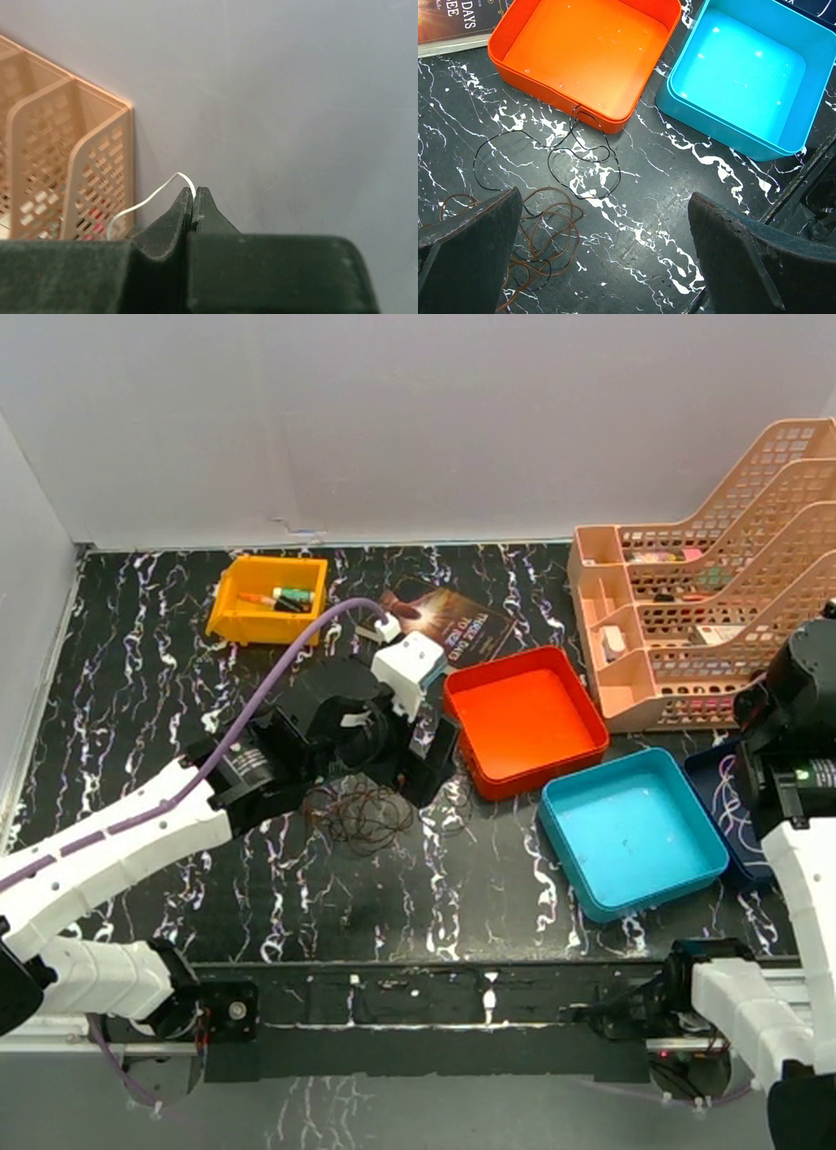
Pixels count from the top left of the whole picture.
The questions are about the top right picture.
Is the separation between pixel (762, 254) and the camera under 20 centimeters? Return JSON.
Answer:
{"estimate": true}
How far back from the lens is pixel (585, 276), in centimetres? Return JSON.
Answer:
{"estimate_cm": 34.0}
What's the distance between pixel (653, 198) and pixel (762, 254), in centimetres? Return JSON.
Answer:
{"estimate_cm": 29.1}
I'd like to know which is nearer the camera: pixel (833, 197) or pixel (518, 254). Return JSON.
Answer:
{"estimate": "pixel (518, 254)"}
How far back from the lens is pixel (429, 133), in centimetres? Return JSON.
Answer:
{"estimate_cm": 33.5}
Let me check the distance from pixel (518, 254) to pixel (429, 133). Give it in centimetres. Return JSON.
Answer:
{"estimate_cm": 18.7}
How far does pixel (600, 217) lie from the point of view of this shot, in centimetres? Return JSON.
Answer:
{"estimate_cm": 35.4}
